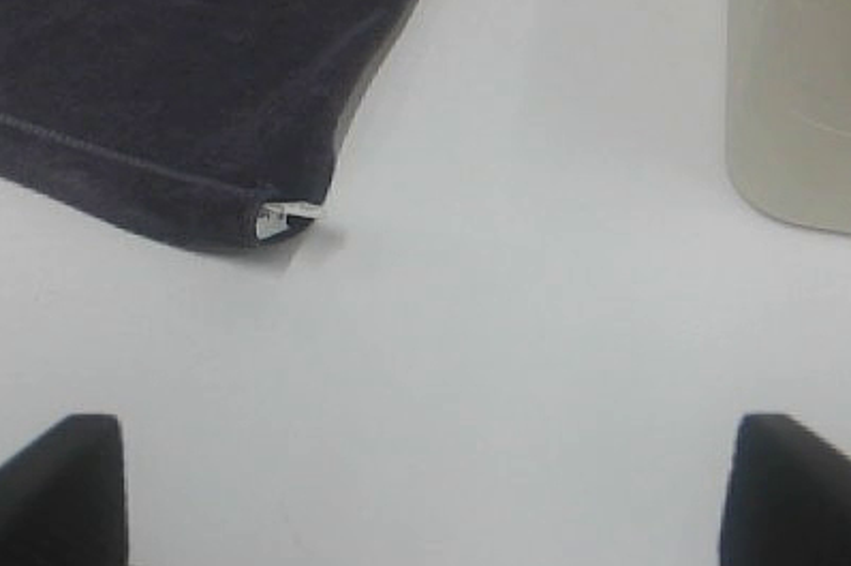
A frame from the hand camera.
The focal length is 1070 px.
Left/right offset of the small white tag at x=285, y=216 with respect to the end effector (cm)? Left by 5 centimeters.
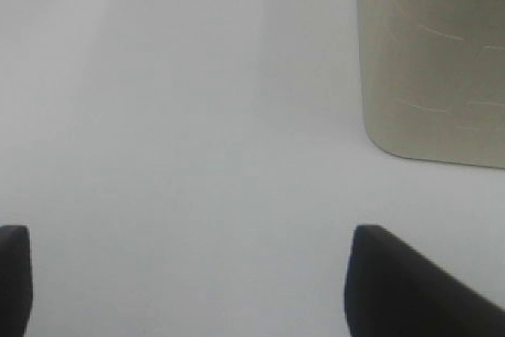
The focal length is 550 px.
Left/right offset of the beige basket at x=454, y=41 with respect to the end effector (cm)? Right by 16 centimeters.
